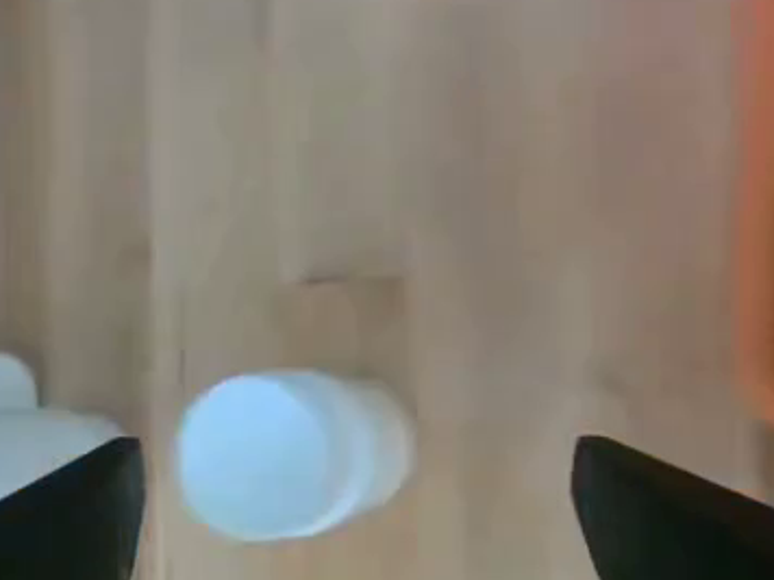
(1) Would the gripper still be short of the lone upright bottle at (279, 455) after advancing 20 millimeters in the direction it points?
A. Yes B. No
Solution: A.
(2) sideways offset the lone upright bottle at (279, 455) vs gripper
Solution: Left by 1.7 centimeters
